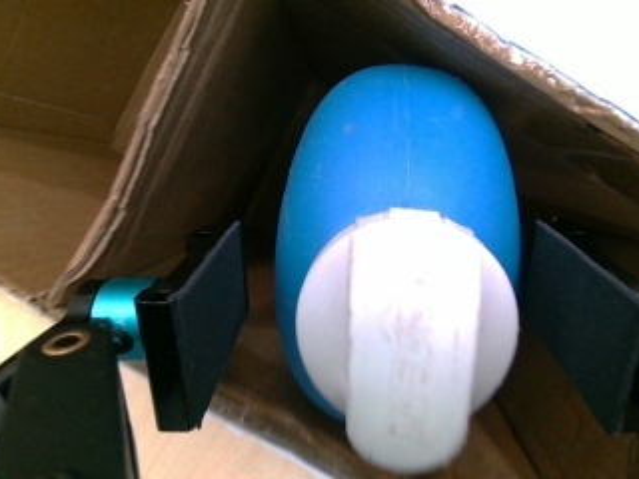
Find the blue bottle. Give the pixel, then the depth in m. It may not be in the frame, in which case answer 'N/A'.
x=404, y=180, 0.069 metres

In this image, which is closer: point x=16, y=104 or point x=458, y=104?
point x=458, y=104

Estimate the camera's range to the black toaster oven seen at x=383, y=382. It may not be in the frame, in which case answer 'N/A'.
N/A

